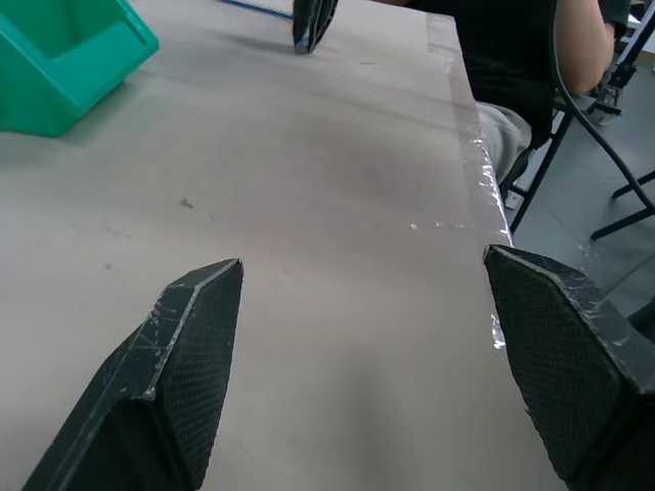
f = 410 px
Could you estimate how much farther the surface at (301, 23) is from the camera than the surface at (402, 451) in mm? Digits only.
258
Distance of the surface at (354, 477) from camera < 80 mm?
No
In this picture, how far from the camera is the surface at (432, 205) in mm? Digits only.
226
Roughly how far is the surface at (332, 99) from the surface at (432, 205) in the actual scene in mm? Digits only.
144
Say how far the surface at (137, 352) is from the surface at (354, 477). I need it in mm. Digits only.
77
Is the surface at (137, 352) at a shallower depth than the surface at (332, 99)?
Yes
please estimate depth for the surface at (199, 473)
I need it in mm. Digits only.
69
